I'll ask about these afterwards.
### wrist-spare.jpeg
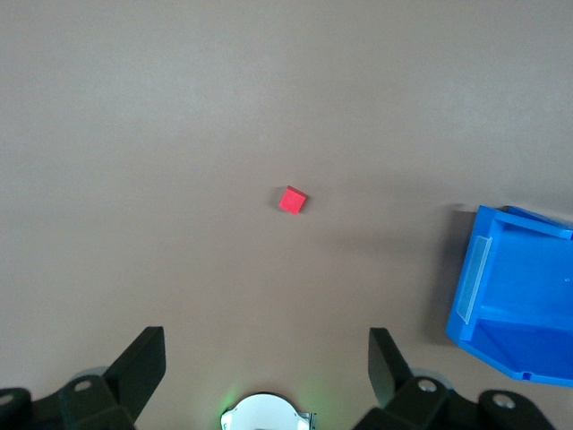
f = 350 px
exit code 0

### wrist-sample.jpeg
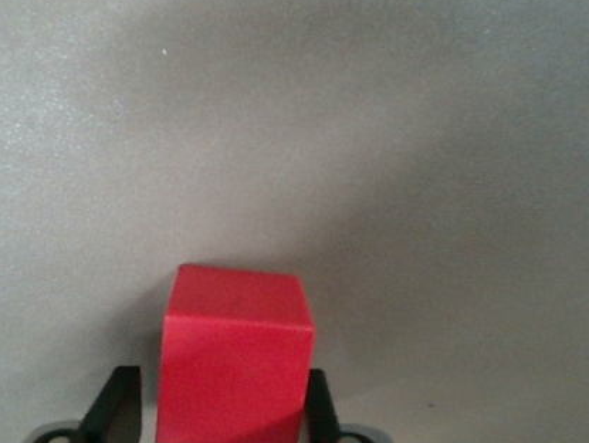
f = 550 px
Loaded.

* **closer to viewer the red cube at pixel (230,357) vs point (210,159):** red cube at pixel (230,357)
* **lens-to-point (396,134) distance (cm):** 15.7
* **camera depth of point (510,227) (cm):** 16.8
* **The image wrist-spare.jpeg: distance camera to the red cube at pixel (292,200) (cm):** 61.4
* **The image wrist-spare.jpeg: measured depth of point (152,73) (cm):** 59.1
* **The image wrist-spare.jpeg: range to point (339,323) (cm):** 69.1
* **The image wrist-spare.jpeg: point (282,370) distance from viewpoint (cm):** 72.5
